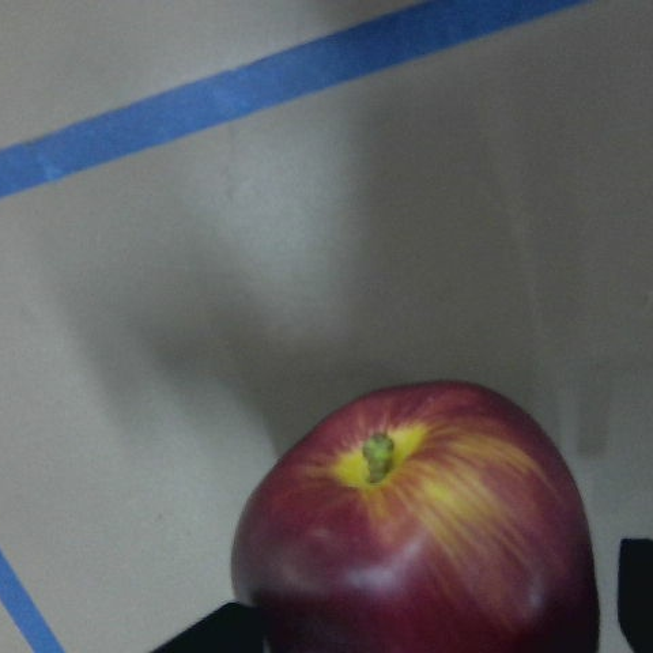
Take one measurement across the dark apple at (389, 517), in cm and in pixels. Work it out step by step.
Physical size ≈ 7.7 cm
Opposite edges: (241, 517), (585, 517)
Size in pixels = 585 − 241 = 344 px
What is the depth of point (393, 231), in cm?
14.8
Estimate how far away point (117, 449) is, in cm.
17.1
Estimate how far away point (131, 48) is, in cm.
13.6
